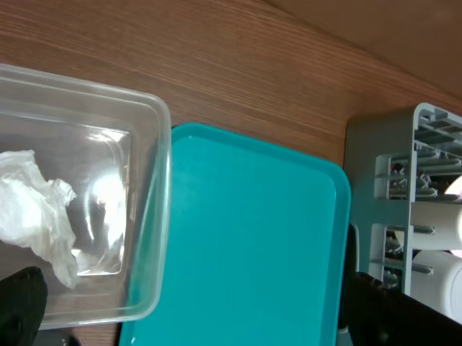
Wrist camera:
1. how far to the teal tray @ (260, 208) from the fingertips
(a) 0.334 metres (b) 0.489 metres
a
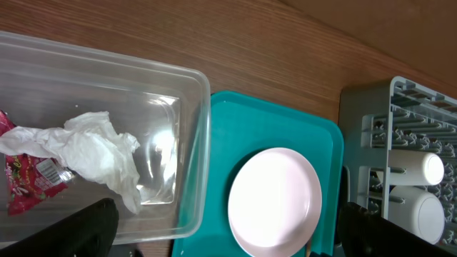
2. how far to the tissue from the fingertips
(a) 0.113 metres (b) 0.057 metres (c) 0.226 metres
c
